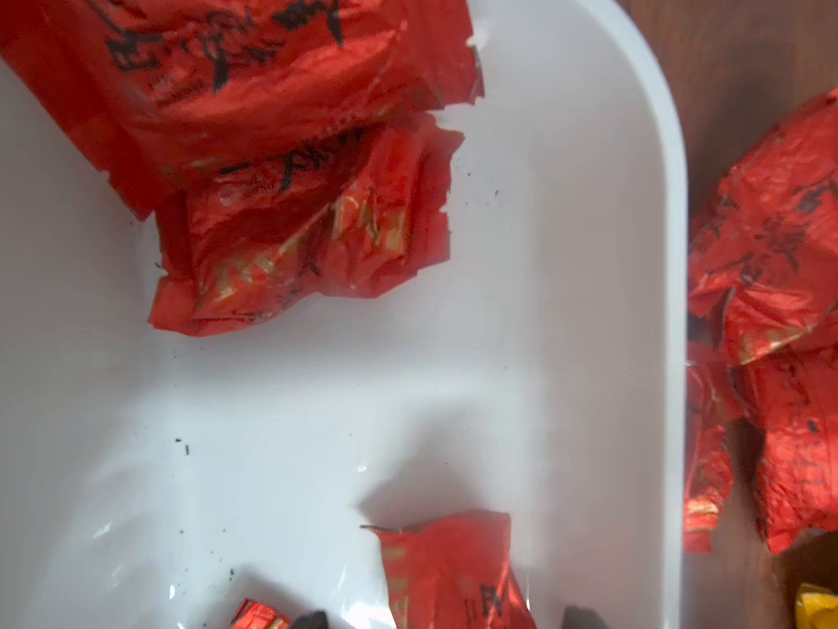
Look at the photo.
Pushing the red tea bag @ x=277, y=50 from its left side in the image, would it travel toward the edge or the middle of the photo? The middle.
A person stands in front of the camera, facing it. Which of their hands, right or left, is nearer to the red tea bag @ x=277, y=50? Right.
